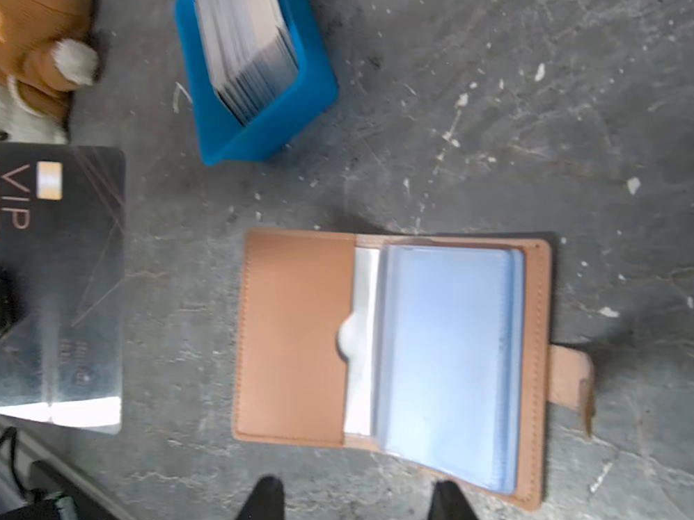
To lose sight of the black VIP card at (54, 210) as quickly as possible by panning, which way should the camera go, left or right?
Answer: right
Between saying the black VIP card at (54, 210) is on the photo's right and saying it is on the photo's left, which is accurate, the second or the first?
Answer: the second
